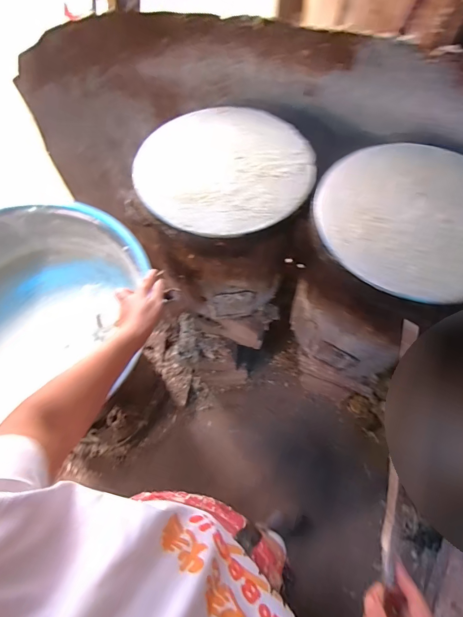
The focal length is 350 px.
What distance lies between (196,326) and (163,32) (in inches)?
31.46

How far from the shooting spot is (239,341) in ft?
3.744

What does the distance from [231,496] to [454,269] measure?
106.0 centimetres

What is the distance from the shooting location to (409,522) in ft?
3.861

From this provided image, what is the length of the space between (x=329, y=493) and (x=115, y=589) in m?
1.275

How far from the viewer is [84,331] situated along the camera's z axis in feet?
2.652

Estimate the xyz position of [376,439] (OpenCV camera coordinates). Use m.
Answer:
(0.520, 0.470, 1.258)

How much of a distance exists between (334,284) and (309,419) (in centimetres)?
80.5

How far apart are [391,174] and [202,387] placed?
1.009 meters

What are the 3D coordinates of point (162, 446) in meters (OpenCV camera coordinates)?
(-0.266, 0.533, 1.356)

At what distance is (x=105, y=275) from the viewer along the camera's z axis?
927mm

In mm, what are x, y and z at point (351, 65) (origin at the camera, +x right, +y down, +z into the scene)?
(272, -550, 794)

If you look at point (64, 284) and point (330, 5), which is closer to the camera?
point (64, 284)

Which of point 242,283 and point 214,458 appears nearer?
point 242,283

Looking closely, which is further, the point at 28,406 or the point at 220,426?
the point at 220,426

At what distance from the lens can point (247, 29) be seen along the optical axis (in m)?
0.790

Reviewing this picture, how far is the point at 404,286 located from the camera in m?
0.614

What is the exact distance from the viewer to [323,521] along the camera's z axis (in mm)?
1265

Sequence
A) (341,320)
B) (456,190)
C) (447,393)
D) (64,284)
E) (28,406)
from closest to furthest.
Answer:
(28,406)
(456,190)
(341,320)
(64,284)
(447,393)

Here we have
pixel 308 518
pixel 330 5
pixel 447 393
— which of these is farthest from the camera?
pixel 330 5

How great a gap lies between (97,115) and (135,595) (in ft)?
3.558

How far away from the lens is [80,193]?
108.7cm

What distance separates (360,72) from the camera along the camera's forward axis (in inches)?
31.61
